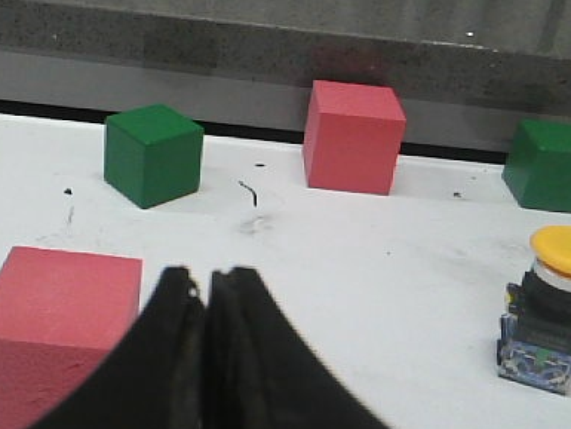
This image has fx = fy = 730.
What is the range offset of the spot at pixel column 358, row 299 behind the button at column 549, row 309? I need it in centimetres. 5.9 centimetres
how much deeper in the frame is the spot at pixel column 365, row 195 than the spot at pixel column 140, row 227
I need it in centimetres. 7.7 centimetres
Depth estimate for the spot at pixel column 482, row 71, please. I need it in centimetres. 56.4 centimetres
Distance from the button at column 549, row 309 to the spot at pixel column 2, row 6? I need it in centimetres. 42.2 centimetres
